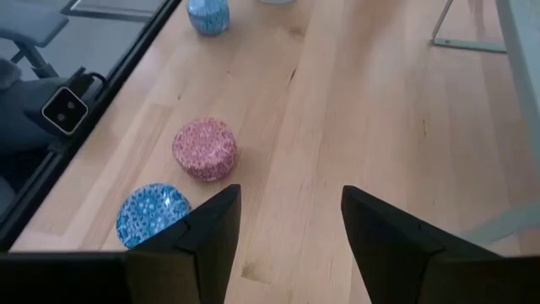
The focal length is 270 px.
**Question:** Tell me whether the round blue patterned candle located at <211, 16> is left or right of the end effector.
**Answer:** Easy: left.

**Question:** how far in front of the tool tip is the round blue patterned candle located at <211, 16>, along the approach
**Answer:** 33.8 centimeters forward.

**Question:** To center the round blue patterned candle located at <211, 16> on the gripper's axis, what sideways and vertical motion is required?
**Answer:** Go 9.3 centimeters left and 9.8 centimeters up.

